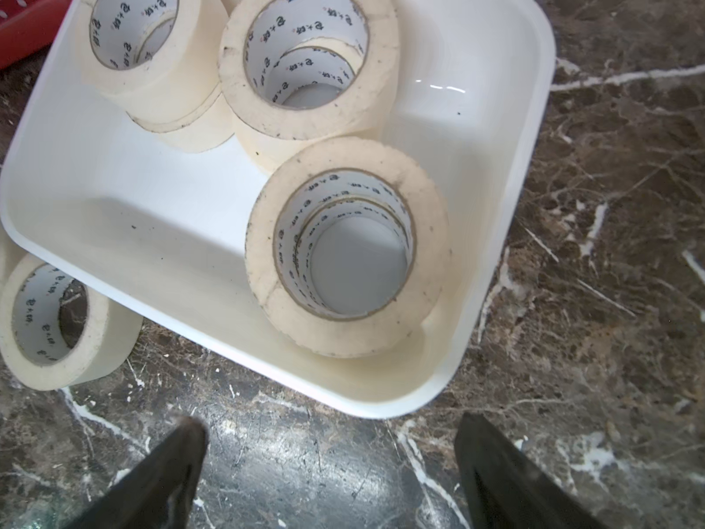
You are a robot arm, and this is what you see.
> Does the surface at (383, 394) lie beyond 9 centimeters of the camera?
yes
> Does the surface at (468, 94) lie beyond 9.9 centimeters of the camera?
yes
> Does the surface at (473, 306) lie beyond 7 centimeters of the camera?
yes
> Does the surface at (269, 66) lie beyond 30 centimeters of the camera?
no
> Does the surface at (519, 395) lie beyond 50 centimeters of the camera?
no
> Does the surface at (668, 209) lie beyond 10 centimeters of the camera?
yes
